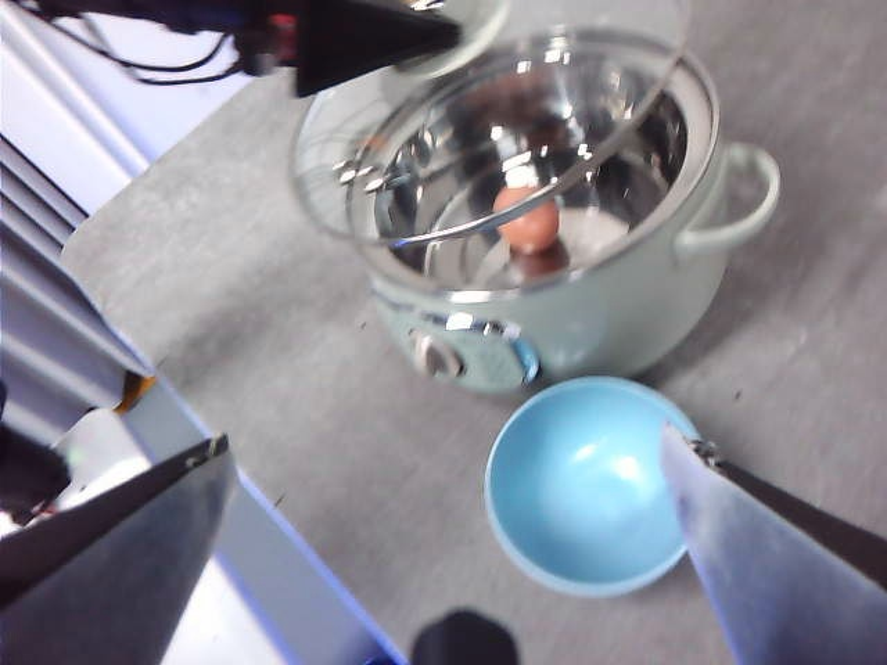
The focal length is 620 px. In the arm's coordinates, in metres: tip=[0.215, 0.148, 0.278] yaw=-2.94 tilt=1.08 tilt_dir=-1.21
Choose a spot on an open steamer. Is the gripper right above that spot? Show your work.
Open steamer: at (582, 319)
Where the gripper would land: below the picture
Gap right in the picture ≈ 0.029 m
Gap up in the picture ≈ 0.159 m
Picture right, in the arm's axes = (cos(yaw), sin(yaw)) = (cos(-2.94), sin(-2.94)) = (-0.980, -0.200)
Picture up, in the arm's axes = (-sin(yaw), cos(yaw)) = (0.200, -0.980)
Move = gap right · picture right + gap up · picture up = 0.029 · (-0.980, -0.200) + 0.159 · (0.200, -0.980) = (0.003, -0.162) m
New position = tip + move = (0.215, 0.148) + (0.003, -0.162) = (0.218, -0.014) m
Length of the move = √(0.003² + (-0.162)²) = 0.162 m
Lined up (within 0.02 m)? 0.162 ≥ 0.02, so no
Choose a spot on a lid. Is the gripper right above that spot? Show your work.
Lid: at (471, 125)
Where the gripper would land: below the picture
Gap right in the picture ≈ -0.027 m
Gap up in the picture ≈ 0.347 m
Picture right, in the arm's axes = (cos(yaw), sin(yaw)) = (cos(-2.94), sin(-2.94)) = (-0.980, -0.200)
Picture up, in the arm's axes = (-sin(yaw), cos(yaw)) = (0.200, -0.980)
Move = gap right · picture right + gap up · picture up = -0.027 · (-0.980, -0.200) + 0.347 · (0.200, -0.980) = (0.096, -0.335) m
New position = tip + move = (0.215, 0.148) + (0.096, -0.335) = (0.311, -0.187) m
Length of the move = √(0.096² + (-0.335)²) = 0.348 m
Lined up (within 0.02 m)? 0.348 ≥ 0.02, so no
